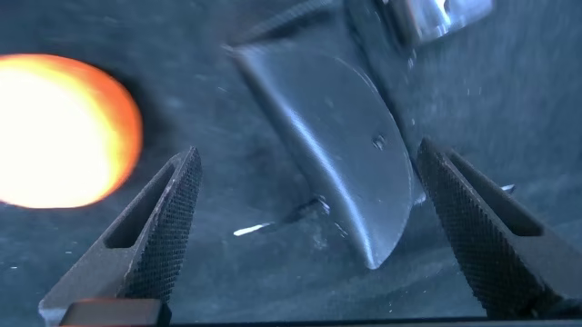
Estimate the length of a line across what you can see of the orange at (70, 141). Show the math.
True size ≈ 7.0 cm
Opposite edges: (70, 59), (70, 206)
Apparent size = 206 - 59 = 147 px
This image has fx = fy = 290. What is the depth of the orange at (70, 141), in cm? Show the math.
Distance = focal length · true size / apparent size = 290 · 7.0 / 147 = 13.8 cm
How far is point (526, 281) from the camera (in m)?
0.07
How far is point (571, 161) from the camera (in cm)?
24.9
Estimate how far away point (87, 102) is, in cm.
13.0
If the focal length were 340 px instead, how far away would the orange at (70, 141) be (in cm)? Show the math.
Distance = focal length · true size / apparent size = 340 · 7.0 / 147 = 16.2 cm
